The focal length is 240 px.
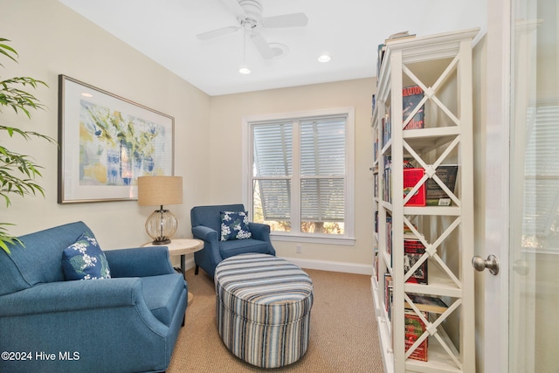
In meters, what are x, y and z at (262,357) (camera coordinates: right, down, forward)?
(-0.11, 1.06, 1.49)

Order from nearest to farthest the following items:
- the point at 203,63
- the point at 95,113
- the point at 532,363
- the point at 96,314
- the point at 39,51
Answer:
the point at 532,363 < the point at 96,314 < the point at 39,51 < the point at 95,113 < the point at 203,63

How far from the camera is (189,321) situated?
205 centimetres

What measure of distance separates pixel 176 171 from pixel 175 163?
11 centimetres

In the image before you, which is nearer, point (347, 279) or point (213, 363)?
point (213, 363)

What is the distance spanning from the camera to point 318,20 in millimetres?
2088

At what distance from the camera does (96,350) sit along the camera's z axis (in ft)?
4.04

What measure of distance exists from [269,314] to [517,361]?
43.9 inches

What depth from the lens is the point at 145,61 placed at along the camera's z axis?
2.66 m

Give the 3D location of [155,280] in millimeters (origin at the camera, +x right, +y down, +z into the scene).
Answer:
(-913, 692, 1756)

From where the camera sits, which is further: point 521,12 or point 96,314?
point 96,314

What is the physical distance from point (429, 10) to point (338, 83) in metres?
1.38

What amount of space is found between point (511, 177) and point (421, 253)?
65cm

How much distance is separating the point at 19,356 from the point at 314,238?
284cm

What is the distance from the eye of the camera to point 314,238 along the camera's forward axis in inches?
134

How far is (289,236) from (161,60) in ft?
9.07

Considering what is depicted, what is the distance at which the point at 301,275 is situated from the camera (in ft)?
6.03

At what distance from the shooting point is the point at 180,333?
189 cm

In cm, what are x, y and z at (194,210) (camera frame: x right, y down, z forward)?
(-109, 31, 306)

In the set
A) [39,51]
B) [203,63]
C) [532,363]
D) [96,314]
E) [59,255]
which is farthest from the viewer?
[203,63]

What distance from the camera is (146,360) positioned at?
128 centimetres

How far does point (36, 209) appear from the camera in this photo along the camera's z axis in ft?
5.63

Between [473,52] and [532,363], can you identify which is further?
[473,52]
